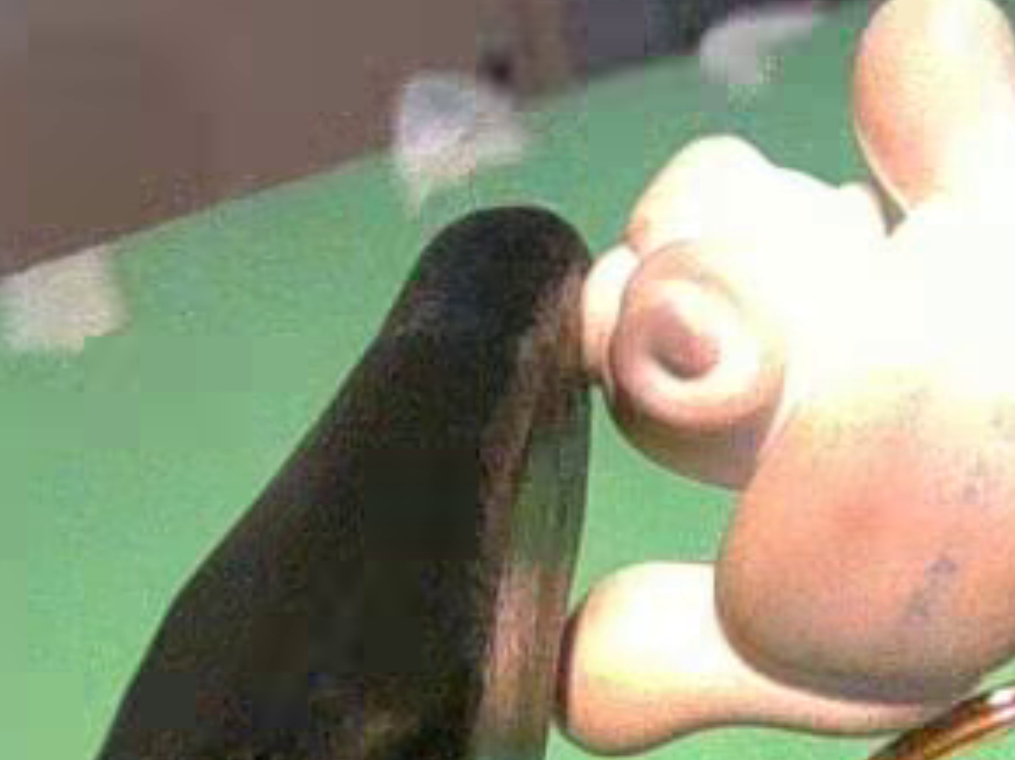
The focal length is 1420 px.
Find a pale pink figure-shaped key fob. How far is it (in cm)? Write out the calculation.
Position in the image: (890, 369)
Edges: (827, 729), (870, 27)
Span in pixels = √((870 − 827)² + (729 − 27)²) = 703 px
Actual span ≈ 4.3 cm
Depth = focal length × actual span / span in pixels = 1420 × 4.3 / 703 = 8.7 cm
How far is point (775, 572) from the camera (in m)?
0.08
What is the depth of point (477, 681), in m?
0.06
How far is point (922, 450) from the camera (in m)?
0.08
